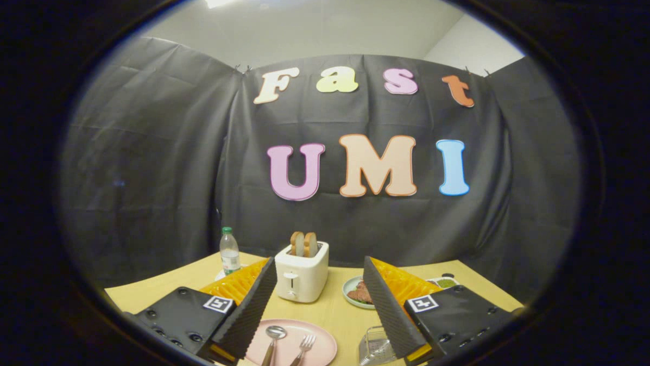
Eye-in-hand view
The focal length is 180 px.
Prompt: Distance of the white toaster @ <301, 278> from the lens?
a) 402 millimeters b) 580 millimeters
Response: a

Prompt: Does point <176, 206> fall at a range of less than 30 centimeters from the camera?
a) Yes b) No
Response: b

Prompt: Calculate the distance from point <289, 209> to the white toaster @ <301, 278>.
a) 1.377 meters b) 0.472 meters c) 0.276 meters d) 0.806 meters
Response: b

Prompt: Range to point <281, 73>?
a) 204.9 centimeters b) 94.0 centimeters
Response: b

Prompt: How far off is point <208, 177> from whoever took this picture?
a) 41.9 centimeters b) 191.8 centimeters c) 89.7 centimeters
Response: c

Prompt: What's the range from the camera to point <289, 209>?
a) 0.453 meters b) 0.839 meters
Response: b

